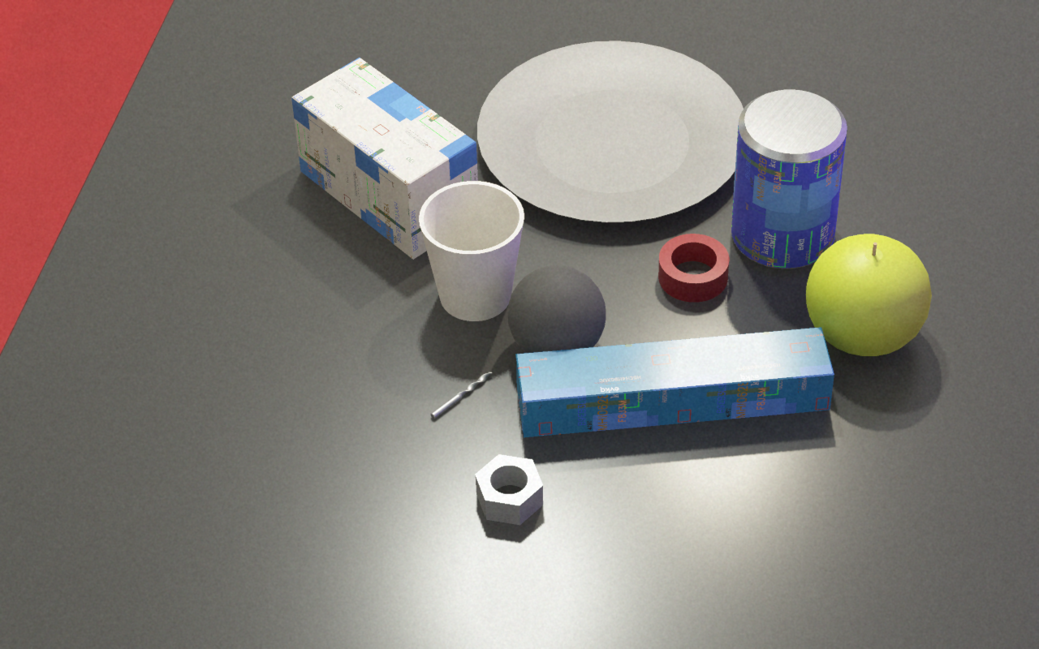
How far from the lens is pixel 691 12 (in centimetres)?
179.6

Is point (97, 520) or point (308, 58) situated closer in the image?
point (97, 520)

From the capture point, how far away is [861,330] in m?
1.492

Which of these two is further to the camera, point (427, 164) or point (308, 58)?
point (308, 58)

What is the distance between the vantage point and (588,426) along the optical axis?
4.897 feet

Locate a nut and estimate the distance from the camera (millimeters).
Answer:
[505, 476], 1461 millimeters

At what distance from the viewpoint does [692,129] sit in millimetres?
1693

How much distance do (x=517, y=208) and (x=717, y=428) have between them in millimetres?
203

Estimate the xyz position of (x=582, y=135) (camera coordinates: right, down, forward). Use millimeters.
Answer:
(47, -142, 1693)

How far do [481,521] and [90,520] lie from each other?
0.828 ft

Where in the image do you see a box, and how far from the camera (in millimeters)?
[379,150], 1582 millimeters

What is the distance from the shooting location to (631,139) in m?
1.689

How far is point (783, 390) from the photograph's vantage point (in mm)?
1486

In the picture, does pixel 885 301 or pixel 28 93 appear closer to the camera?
pixel 885 301

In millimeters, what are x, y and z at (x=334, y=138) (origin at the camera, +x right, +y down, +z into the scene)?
(-131, -132, 1605)

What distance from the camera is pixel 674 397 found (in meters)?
1.480

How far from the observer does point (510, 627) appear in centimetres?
139.0

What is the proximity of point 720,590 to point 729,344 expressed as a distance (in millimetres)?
179

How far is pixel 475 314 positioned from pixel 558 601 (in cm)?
24.6
